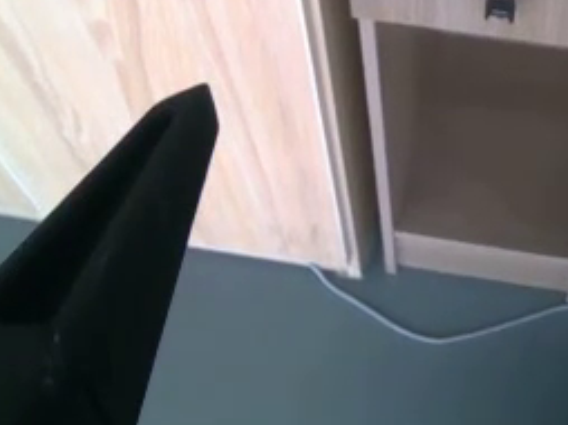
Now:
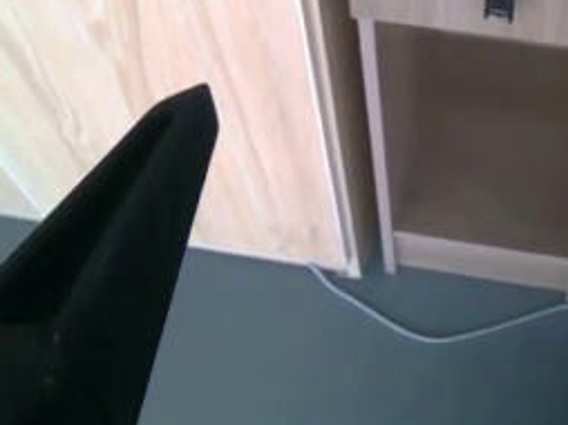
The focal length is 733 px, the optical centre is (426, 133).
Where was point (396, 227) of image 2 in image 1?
[397, 227]
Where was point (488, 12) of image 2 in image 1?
[489, 13]
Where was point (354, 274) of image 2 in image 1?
[354, 274]
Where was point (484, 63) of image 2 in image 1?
[485, 63]
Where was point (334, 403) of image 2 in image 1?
[334, 403]
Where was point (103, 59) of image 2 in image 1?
[104, 59]
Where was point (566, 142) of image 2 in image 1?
[567, 142]
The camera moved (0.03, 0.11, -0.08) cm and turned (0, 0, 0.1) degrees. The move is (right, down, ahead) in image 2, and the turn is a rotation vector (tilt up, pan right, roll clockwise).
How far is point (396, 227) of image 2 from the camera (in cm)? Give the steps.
Match in image 1: (397, 227)
Lens distortion: small
Corrected for the turn = (397, 227) rotated by (0, 0, -0.1) degrees = (397, 227)
Disparity in x = 397 - 396 = 1 px, too small to triangulate
Depth ≈ 105.1 cm
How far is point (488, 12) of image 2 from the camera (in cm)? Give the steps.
Match in image 1: (489, 13)
Lens distortion: small
Corrected for the turn = (489, 13) rotated by (0, 0, -0.1) degrees = (489, 13)
Disparity in x = 489 - 488 = 1 px, too small to triangulate
Depth ≈ 62.7 cm
